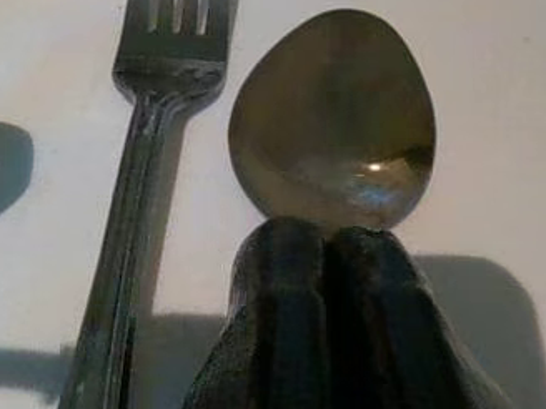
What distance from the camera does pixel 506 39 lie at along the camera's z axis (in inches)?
6.75

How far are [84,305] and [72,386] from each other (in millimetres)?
16

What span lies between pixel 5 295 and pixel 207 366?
0.143 feet

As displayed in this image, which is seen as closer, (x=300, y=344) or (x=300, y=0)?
(x=300, y=344)

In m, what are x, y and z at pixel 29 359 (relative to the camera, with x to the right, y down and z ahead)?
(-0.037, 0.023, 0.101)

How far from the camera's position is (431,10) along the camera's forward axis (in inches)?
6.98

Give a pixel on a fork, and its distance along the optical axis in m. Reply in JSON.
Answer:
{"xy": [147, 143], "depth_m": 0.132}

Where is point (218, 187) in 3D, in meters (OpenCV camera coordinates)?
(-0.011, -0.003, 0.129)

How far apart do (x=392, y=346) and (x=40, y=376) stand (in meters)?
0.06

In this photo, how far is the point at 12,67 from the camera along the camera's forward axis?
14.8 cm

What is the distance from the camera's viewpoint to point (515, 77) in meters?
0.16

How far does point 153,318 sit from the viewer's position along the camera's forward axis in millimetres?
106

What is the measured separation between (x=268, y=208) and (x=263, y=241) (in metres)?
0.02

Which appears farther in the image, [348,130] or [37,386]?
[348,130]

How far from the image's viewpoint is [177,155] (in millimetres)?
132

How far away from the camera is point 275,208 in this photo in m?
0.13

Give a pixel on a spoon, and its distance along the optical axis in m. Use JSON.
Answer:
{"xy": [335, 117], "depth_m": 0.134}

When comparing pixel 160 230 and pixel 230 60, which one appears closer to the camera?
pixel 160 230

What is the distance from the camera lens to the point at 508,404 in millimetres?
73
